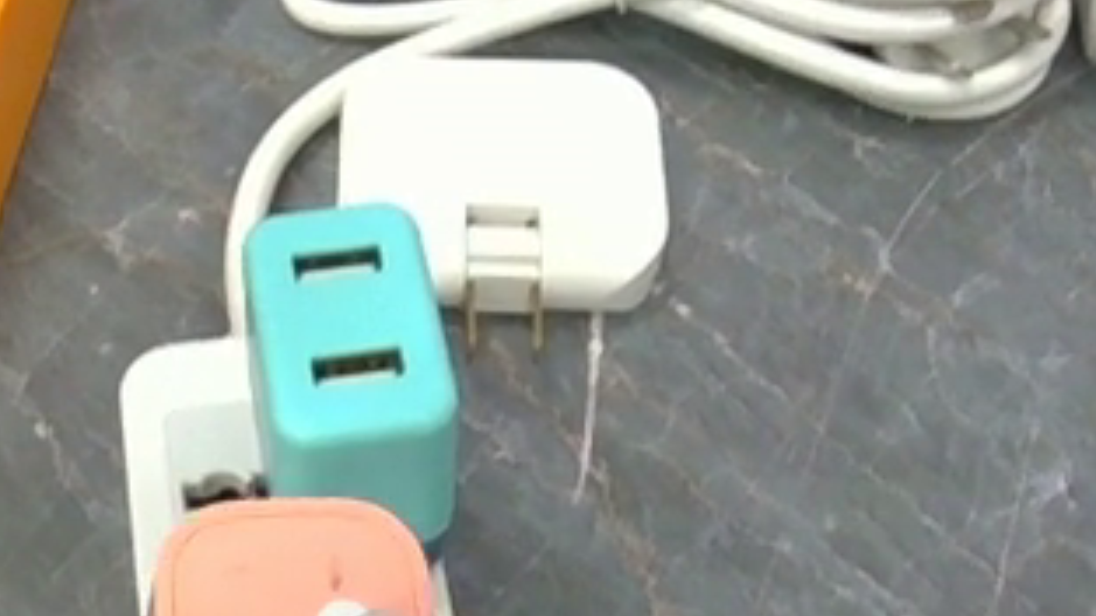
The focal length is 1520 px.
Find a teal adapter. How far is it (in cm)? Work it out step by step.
Pixel: (344, 313)
Opposite edges: (253, 395), (455, 368)
Apparent span = sqrt((455 - 253)**2 + (395 - 368)**2) = 204 px
True span ~ 2.7 cm
Depth = focal length * true span / apparent span = 1520 * 2.7 / 204 = 20.1 cm
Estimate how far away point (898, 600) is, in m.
0.272
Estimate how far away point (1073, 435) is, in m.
0.289
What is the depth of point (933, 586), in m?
0.273
